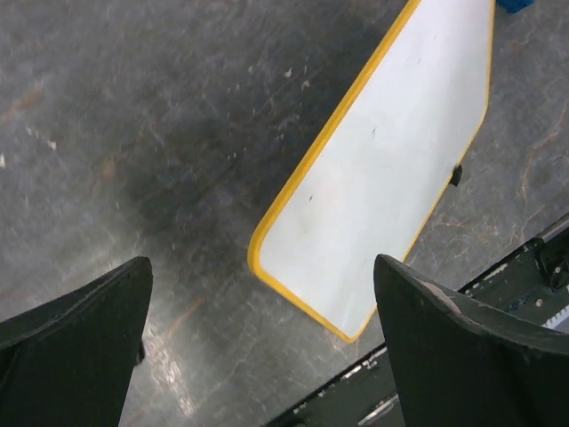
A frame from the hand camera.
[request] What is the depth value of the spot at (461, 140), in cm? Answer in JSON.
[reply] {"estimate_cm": 47.8}
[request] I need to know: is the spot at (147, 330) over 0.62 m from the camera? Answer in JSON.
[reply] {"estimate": false}
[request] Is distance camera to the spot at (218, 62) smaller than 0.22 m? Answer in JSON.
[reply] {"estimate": false}
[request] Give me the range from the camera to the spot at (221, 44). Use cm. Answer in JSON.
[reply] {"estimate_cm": 42.7}
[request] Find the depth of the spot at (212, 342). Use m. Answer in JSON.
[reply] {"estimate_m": 0.420}
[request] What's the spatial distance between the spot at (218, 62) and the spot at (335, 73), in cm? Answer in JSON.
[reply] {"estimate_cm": 14.5}
